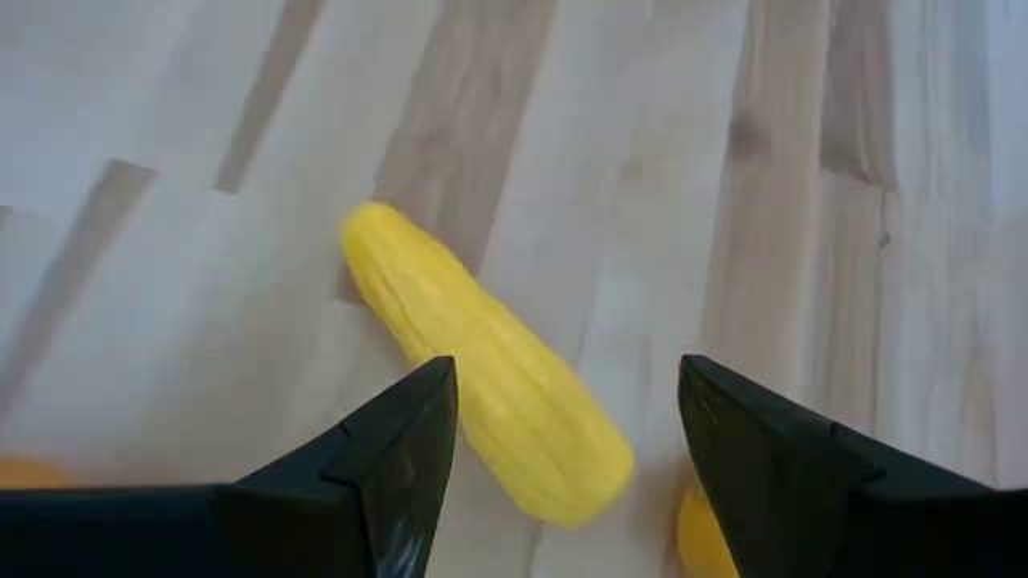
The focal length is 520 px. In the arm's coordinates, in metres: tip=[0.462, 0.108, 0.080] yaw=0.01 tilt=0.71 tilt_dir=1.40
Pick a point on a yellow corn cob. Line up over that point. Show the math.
Yellow corn cob: pixel (551, 447)
Going straight down, the gripper lands at: (536, 404)
Offset right in the picture ≈ 0.005 m
Offset up in the picture ≈ -0.011 m
Picture right, in the arm's axes = (cos(yaw), sin(yaw)) = (cos(0.01), sin(0.01)) = (1.000, 0.010)
Picture up, in the arm's axes = (-sin(yaw), cos(yaw)) = (-0.010, 1.000)
Move = offset right × picture right + offset up × picture up = 0.005 × (1.000, 0.010) + (-0.011) × (-0.010, 1.000) = (0.005, -0.011) m
Goal = tip + move = (0.462, 0.108) + (0.005, -0.011) = (0.467, 0.097) m
Length of the move = √(0.005² + (-0.011)²) = 0.012 m
Lined up already (within 0.02 m)? 0.012 < 0.02, so yes
